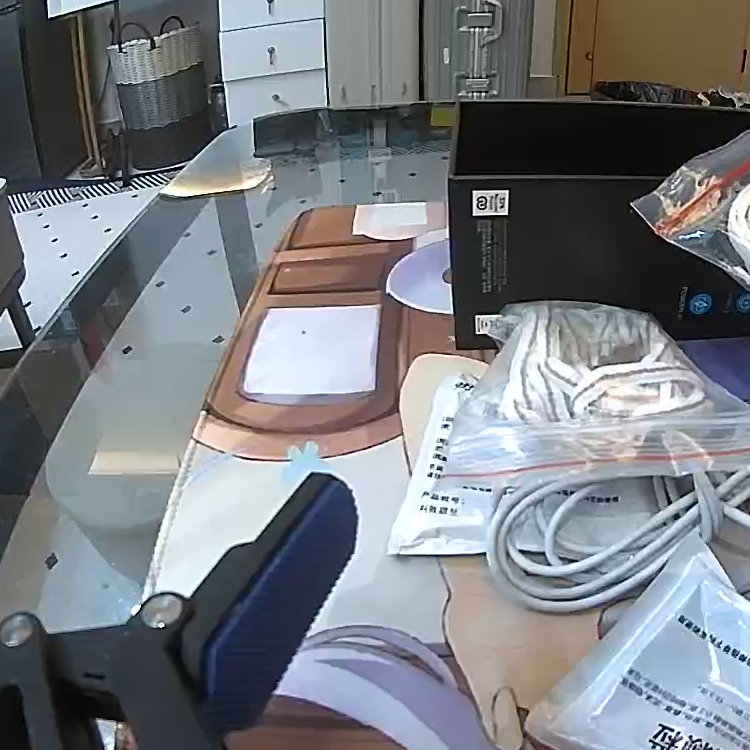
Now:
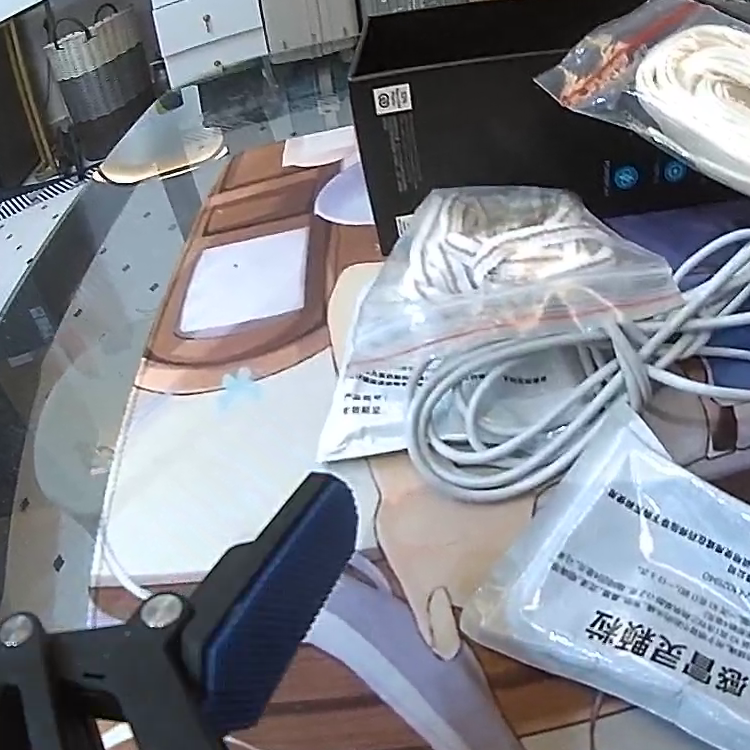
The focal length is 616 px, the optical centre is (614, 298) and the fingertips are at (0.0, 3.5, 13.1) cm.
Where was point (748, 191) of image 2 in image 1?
out of view
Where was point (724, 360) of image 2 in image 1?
out of view
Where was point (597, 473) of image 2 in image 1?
[668, 599]
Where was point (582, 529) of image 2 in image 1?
[650, 649]
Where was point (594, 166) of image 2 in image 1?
[673, 291]
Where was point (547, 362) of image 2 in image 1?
[621, 485]
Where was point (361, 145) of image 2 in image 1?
[452, 240]
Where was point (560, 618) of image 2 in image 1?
[624, 728]
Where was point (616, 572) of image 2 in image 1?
[679, 690]
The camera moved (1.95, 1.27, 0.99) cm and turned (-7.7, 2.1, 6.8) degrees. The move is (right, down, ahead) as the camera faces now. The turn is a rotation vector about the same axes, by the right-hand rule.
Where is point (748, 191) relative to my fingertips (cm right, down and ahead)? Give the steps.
In image 1: out of view, so can't triangulate
Depth ~ 18.0 cm
Right of the camera = (x - centre x) * depth / focal length = (748 - 614) * 18.0 / 616 = 3.9 cm
Down from the camera = (y - centre y) * depth / focal length = (191 - 298) * 18.0 / 616 = -3.1 cm
Offset = (right, down, depth) - fingertips = (3.9, -3.1, 18.0) - (0.0, 3.5, 13.1) = (3.9, -6.6, 4.9) cm
If I closed now, would that point be between the fingertips? no
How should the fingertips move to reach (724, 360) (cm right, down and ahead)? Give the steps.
In image 1: out of view, so can't triangulate
Depth ~ 19.1 cm
Right of the camera = (x - centre x) * depth / focal length = (724 - 614) * 19.1 / 616 = 3.4 cm
Down from the camera = (y - centre y) * depth / focal length = (360 - 298) * 19.1 / 616 = 1.9 cm
Offset = (right, down, depth) - fingertips = (3.4, 1.9, 19.1) - (0.0, 3.5, 13.1) = (3.4, -1.6, 6.0) cm
If I closed now, would that point be between the fingertips? no
